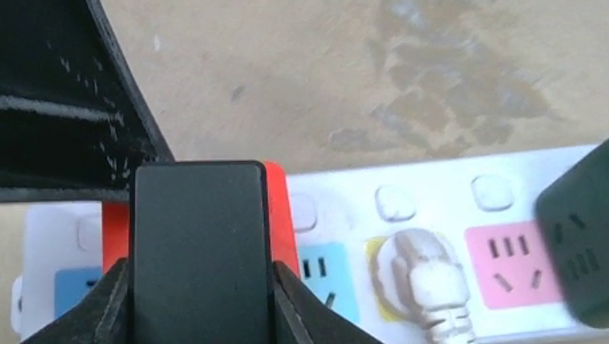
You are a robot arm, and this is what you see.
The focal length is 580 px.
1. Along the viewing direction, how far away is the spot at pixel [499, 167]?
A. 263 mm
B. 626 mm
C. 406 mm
A
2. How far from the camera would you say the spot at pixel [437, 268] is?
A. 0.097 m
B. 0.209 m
B
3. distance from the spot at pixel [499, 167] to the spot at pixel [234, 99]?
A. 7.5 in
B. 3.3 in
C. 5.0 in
C
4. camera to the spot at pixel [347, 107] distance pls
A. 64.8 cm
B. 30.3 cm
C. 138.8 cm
B
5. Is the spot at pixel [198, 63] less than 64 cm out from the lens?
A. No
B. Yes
B
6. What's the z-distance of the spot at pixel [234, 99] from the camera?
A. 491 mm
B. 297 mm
B
